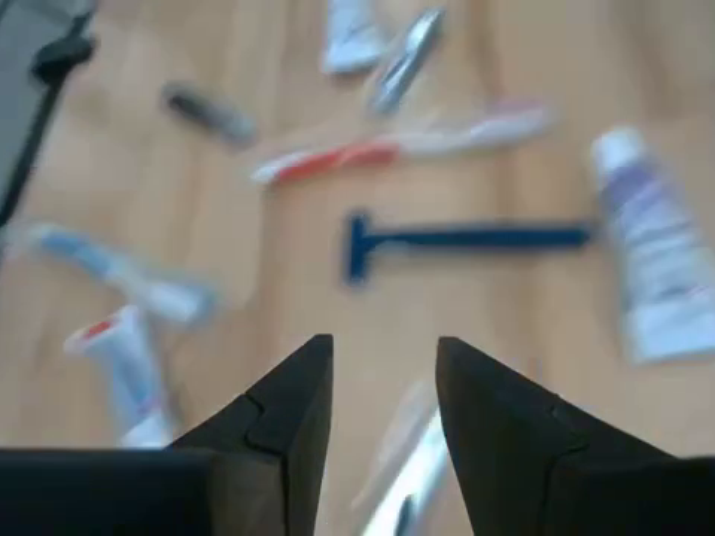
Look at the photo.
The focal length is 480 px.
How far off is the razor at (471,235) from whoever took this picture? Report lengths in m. Approximately 0.224 m.
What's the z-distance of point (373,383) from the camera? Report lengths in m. Approximately 0.216 m.
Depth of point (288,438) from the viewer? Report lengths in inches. Approximately 2.4 in.
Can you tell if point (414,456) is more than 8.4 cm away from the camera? Yes.
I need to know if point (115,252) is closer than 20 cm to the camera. No.
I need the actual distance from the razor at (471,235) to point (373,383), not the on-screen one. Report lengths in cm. Approximately 8.1 cm.
